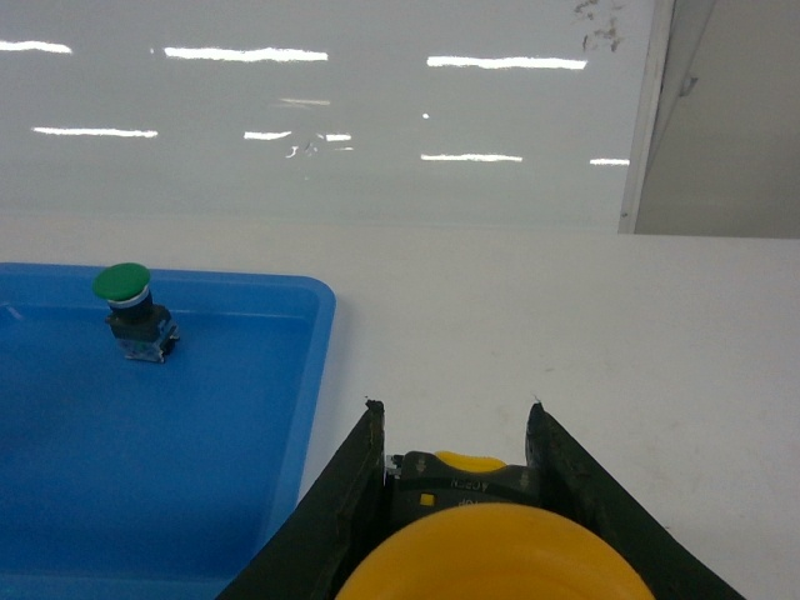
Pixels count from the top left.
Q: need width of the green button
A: 0.038 m.
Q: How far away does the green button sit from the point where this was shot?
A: 0.357 m.
